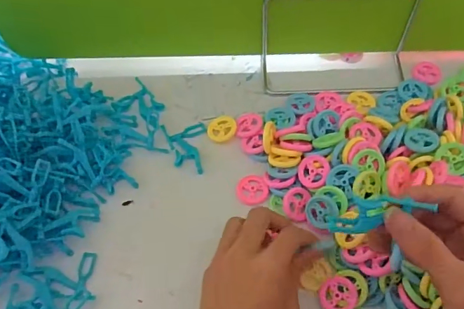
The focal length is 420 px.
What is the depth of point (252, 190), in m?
0.386
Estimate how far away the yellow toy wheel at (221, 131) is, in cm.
42.2
